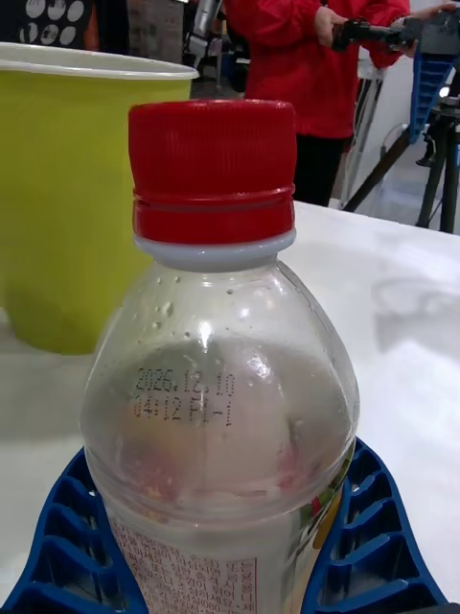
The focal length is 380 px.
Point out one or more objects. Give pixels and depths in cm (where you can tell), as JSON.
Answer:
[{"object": "green bin", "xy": [62, 200], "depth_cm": 25.5}, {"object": "bottle", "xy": [218, 403]}]

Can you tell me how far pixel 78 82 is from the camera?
20.9cm

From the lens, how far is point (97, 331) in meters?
0.339

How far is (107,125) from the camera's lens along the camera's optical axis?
0.764ft

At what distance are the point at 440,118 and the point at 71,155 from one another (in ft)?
3.969

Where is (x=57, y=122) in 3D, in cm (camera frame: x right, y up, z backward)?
(-10.1, 11.0, -22.1)

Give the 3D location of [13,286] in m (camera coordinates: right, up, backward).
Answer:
(-0.178, 0.019, -0.309)

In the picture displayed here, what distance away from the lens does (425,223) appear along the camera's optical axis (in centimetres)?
140.5

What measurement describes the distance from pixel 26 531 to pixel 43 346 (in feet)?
0.547

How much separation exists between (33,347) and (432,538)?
1.159 ft

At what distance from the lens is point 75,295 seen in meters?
0.308

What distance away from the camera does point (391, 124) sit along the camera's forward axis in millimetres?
2223

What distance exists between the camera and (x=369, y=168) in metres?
2.450

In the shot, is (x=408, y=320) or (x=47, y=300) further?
(x=408, y=320)

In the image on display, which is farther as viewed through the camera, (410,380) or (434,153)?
(434,153)

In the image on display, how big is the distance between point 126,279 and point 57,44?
2.997 ft

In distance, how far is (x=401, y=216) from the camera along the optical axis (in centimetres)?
221.8

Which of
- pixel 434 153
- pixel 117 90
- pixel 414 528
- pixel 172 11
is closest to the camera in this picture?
pixel 117 90
